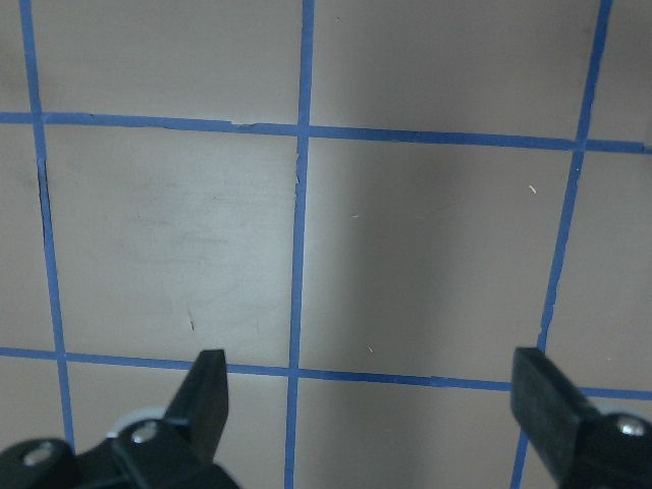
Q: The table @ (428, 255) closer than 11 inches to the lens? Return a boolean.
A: False
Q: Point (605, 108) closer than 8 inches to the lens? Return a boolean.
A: False
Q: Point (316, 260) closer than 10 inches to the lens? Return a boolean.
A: False
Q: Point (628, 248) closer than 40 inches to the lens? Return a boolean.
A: True
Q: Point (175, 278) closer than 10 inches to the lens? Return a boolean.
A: False
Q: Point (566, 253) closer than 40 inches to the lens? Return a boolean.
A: True
